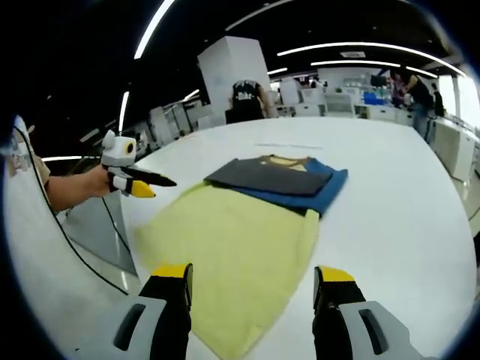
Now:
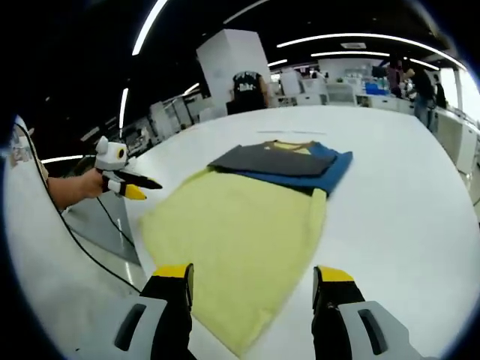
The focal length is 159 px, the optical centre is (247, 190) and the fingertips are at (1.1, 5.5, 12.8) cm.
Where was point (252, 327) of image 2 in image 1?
[245, 340]
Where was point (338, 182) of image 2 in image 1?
[332, 202]
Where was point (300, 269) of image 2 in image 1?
[291, 288]
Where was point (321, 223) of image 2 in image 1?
[313, 243]
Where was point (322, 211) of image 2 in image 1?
[314, 232]
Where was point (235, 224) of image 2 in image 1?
[230, 242]
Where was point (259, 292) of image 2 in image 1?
[251, 309]
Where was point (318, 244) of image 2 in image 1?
[309, 264]
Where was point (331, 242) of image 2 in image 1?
[324, 260]
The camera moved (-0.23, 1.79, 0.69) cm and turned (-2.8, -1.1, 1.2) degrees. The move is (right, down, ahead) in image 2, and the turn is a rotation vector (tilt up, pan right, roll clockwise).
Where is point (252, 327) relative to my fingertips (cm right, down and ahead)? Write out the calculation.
In image 1: (245, 340)
Lens distortion: too large to triangulate
Depth ≈ 10.6 cm
Right of the camera ≈ 0.5 cm
Down from the camera ≈ 12.6 cm
Offset = (right, down, depth) − fingertips = (0.5, 12.6, 10.6) − (1.1, 5.5, 12.8) = (-0.6, 7.1, -2.2) cm
Would the fingertips close on that exact spot? no
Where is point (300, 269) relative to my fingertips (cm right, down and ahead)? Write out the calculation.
In image 1: (291, 288)
Lens distortion: too large to triangulate
Depth ≈ 14.2 cm
Right of the camera ≈ 5.4 cm
Down from the camera ≈ 8.1 cm
Offset = (right, down, depth) − fingertips = (5.4, 8.1, 14.2) − (1.1, 5.5, 12.8) = (4.3, 2.6, 1.4) cm
Would the fingertips close on that exact spot? no
